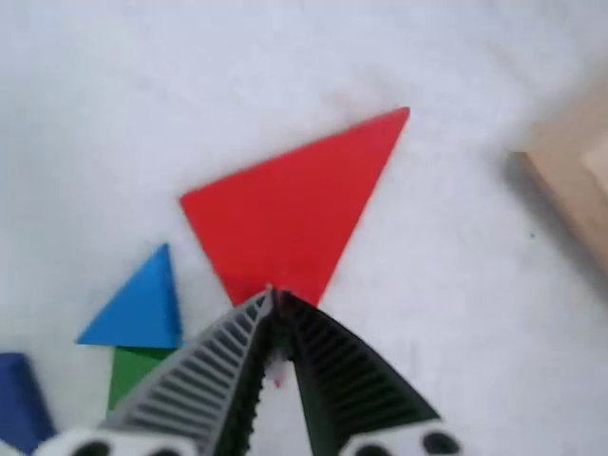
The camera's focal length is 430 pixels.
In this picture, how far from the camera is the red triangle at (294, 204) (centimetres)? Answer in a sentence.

From where the picture was taken, the red triangle at (294, 204) is about 13 centimetres away.

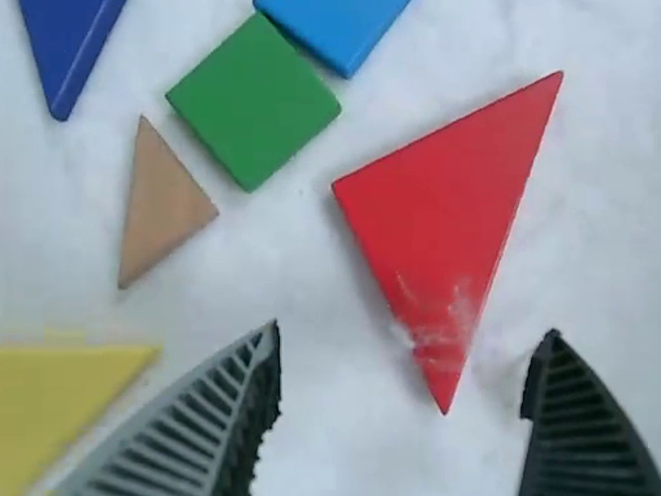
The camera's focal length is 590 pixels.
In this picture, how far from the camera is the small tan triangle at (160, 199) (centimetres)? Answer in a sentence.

From where the picture was taken, the small tan triangle at (160, 199) is about 16 centimetres away.

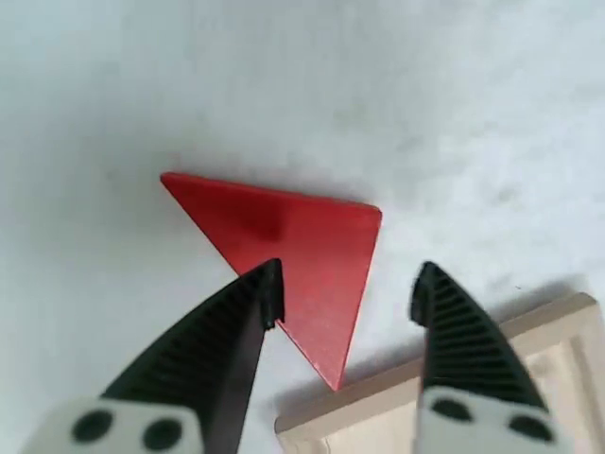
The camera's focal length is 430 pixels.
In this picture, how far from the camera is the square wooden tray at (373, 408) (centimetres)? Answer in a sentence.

From where the picture was taken, the square wooden tray at (373, 408) is about 17 centimetres away.

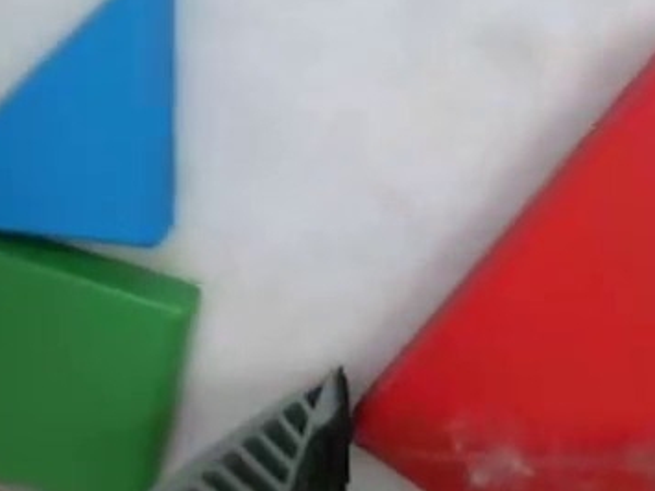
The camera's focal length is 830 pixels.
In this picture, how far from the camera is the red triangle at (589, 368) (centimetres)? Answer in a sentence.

From where the picture was taken, the red triangle at (589, 368) is about 11 centimetres away.

